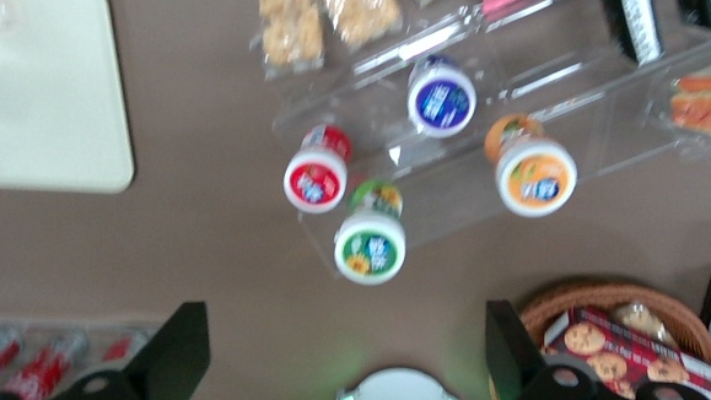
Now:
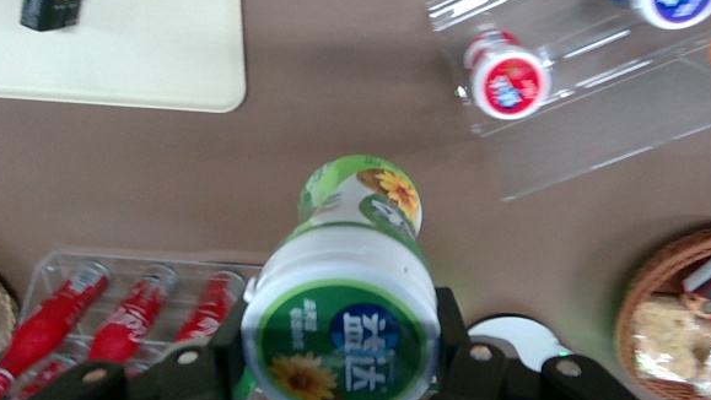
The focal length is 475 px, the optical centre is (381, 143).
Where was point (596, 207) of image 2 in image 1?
[463, 267]
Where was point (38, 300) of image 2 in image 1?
out of view
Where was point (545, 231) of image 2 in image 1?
[420, 289]
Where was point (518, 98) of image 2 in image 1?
[321, 192]
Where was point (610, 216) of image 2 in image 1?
[478, 274]
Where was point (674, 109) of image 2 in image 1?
hidden
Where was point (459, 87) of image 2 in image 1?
hidden
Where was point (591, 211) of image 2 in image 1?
[459, 270]
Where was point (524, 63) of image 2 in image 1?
[320, 164]
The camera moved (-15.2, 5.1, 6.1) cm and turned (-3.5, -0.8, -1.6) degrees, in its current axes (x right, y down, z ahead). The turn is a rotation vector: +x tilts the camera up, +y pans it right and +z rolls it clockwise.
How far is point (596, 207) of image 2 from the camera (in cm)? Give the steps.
Same point in image 1: (463, 267)
Lens distortion: small
Without the rotation = (463, 267) rotated by (3.5, 0.8, 1.6) degrees = (466, 239)
Parallax in x = 466 - 596 = -130 px
Pixels from centre = 466 - 381 = 85 px
Depth = (focal length × move right - pixels from centre × move ahead) / parallax = (475 × (-15.2) - 85 × 6.1) / (-130) = (-7220 - 518.5) / (-130) = -7738.5 / (-130) = 59.5 cm
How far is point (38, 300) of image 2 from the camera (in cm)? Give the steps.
Same point in image 1: out of view, so can't triangulate
Depth by eye ≈ 67.5 cm
